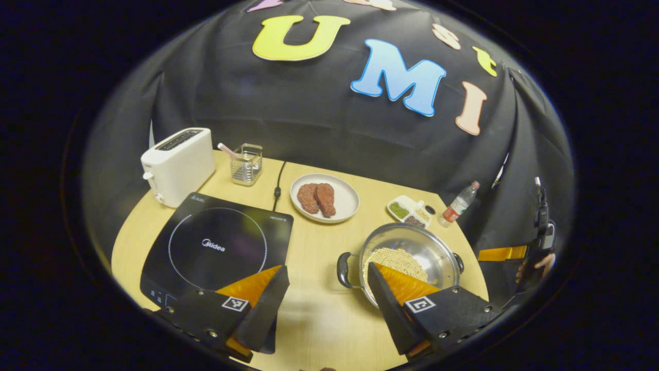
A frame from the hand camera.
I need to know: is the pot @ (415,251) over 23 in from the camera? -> no
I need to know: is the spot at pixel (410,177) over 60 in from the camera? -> no
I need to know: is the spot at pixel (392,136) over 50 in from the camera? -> no
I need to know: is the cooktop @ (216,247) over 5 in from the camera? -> yes
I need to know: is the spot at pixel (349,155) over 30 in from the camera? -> no
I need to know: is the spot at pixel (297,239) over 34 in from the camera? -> no
